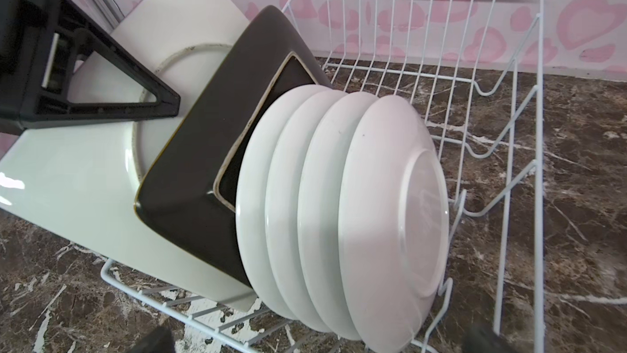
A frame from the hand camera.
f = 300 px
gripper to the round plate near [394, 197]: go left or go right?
right
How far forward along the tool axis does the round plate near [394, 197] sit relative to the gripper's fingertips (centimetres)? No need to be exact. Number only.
11
